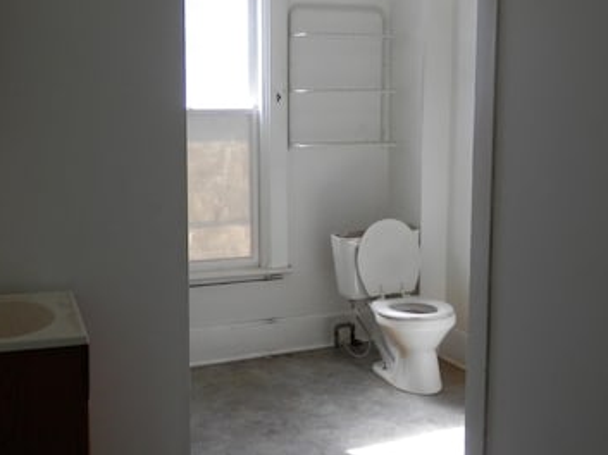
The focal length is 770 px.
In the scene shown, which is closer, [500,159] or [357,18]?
[500,159]

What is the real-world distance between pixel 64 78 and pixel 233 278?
80.5 inches

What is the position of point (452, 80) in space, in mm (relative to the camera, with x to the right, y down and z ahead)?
(800, -797, 4141)

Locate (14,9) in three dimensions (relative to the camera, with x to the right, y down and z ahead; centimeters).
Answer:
(-85, -64, 222)

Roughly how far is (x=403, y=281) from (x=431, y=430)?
0.96m

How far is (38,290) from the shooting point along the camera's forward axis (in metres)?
2.36

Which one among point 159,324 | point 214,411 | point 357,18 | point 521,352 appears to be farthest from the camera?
point 357,18

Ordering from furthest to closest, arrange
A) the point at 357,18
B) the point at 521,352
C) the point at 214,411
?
the point at 357,18 > the point at 214,411 > the point at 521,352

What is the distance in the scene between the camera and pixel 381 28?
4348 millimetres

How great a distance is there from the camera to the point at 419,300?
3985 millimetres

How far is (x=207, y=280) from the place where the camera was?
412cm

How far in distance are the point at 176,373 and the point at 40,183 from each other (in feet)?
2.49

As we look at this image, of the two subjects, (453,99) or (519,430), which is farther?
(453,99)

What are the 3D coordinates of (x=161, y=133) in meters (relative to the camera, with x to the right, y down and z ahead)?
(-0.45, -0.30, 2.42)

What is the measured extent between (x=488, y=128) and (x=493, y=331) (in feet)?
1.84

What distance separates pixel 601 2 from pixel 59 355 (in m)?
1.53

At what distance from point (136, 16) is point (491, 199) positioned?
3.95ft

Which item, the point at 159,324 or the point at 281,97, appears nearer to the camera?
the point at 159,324

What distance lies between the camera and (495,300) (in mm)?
2132

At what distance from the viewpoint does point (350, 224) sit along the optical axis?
4.49 meters

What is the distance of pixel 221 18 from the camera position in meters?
4.07

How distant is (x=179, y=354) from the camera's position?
8.38 feet

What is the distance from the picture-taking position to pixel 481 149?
6.99 feet
